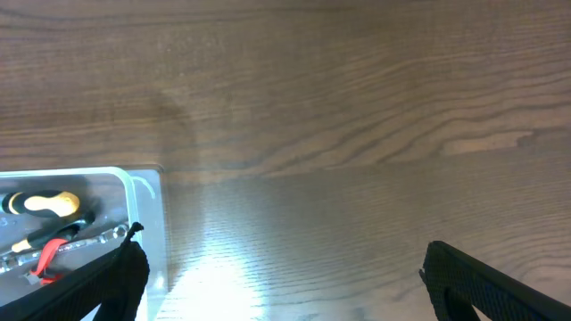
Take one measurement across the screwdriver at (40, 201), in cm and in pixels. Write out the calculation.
True size: about 2.9 cm
Edges: (40, 191), (40, 216)
Size in the image = 216 - 191 = 25 px
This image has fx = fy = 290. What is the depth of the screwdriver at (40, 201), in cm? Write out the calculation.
Depth = focal length * true size / size in the image = 290 * 2.9 / 25 = 33.6 cm
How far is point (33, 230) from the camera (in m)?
0.35
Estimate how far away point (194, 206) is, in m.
0.35
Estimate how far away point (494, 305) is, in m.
0.07
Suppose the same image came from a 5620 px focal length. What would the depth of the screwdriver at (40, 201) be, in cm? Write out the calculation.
Depth = focal length * true size / size in the image = 5620 * 2.9 / 25 = 651.9 cm
